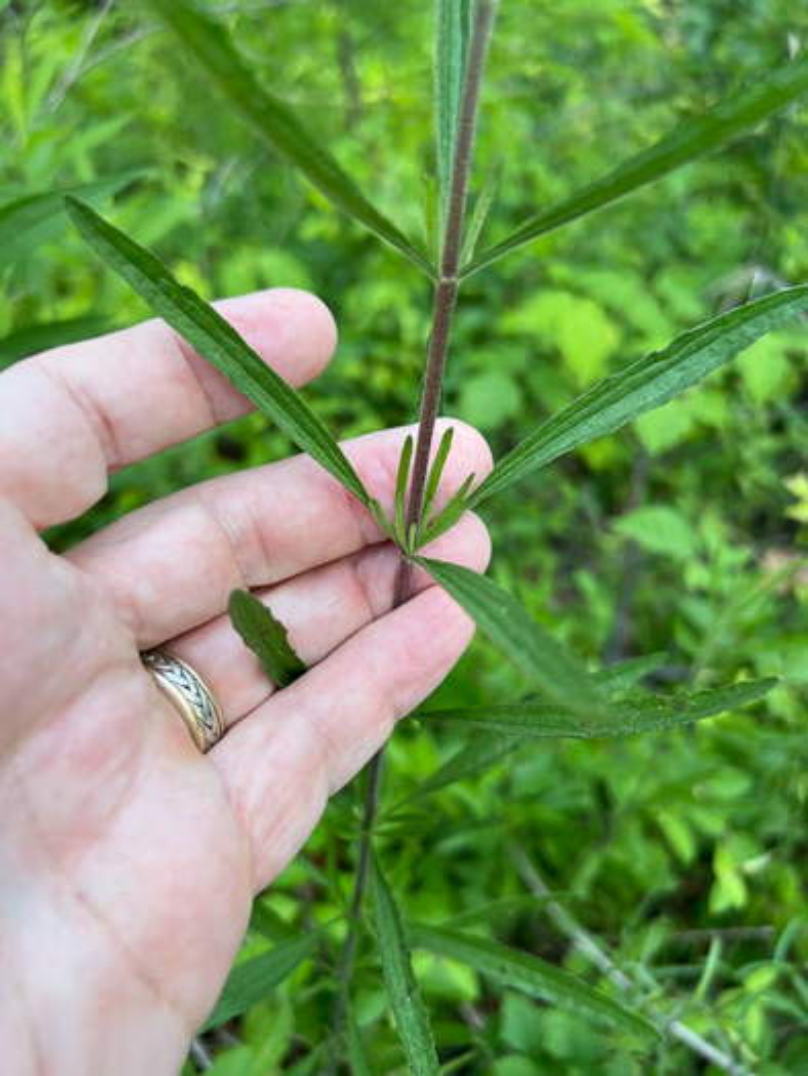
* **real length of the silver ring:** 0.022 m.
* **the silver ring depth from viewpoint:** 0.286 m.
